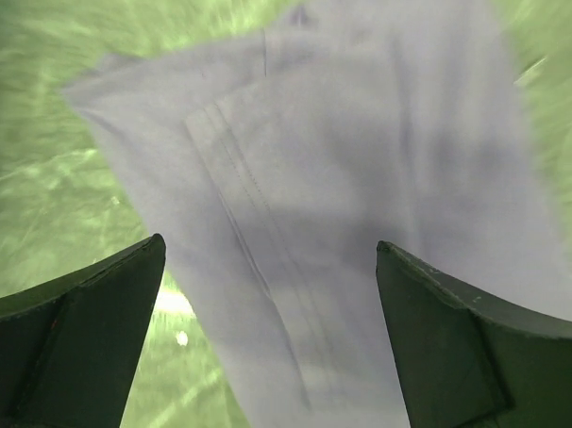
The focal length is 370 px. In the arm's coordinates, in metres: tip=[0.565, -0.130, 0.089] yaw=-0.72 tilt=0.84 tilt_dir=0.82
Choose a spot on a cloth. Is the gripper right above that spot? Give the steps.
Cloth: at (336, 130)
Spot straight below the gripper: (271, 228)
Error right in the picture ≈ 0.037 m
Error up in the picture ≈ 0.056 m
Picture right, in the arm's axes = (cos(yaw), sin(yaw)) = (cos(-0.72), sin(-0.72)) = (0.752, -0.659)
Picture up, in the arm's axes = (-sin(yaw), cos(yaw)) = (0.659, 0.752)
Move = error right × picture right + error up × picture up = 0.037 × (0.752, -0.659) + 0.056 × (0.659, 0.752) = (0.065, 0.018) m
Goal = tip + move = (0.565, -0.130) + (0.065, 0.018) = (0.630, -0.112) m
Distance to move = √(0.065² + 0.018²) = 0.067 m
Lined up (within 0.02 m)? 0.067 ≥ 0.02, so no
